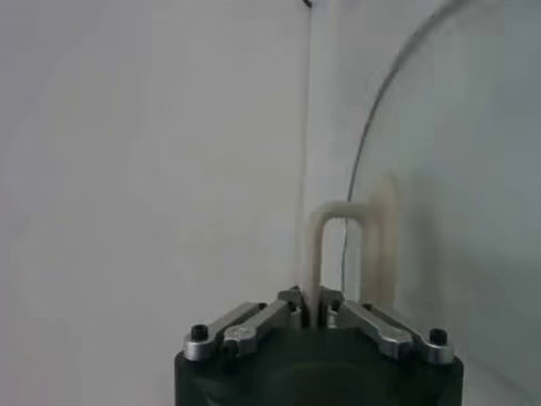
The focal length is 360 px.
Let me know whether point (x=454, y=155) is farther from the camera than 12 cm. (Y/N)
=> Y
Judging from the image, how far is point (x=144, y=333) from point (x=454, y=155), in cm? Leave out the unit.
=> 50.4
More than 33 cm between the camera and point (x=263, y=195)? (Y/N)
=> Y
